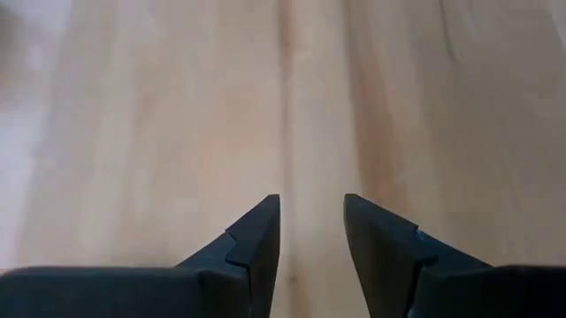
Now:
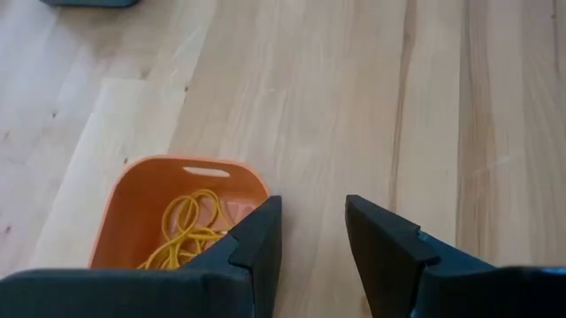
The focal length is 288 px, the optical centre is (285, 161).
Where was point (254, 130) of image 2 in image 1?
[111, 196]
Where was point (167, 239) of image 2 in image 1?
out of view
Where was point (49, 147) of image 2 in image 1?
out of view
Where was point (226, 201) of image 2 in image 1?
hidden
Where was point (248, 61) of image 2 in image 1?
[97, 110]
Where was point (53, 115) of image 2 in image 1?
out of view
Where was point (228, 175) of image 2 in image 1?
hidden
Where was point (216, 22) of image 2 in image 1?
[55, 69]
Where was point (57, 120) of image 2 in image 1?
out of view
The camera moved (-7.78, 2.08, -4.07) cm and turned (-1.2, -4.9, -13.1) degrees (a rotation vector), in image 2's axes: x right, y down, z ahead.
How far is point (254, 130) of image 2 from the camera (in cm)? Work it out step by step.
In image 1: (111, 196)
Lens distortion: small
Without the rotation = (111, 196) rotated by (1.2, 4.9, 13.1) degrees = (140, 153)
Shift in x = 140 − 254 = -114 px
Pixels from centre = 140 − 285 = -145 px
Depth = (focal length × move right − pixels from centre × move ahead) ÷ shift = (288 × (-7.78) − (-145) × (-4.07)) ÷ (-114) = (-2240.64 − 590.15) ÷ (-114) = -2830.79 ÷ (-114) = 24.8 cm
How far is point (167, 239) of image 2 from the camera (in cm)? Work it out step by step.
In image 1: out of view, so can't triangulate
Depth by eye ≈ 21.6 cm
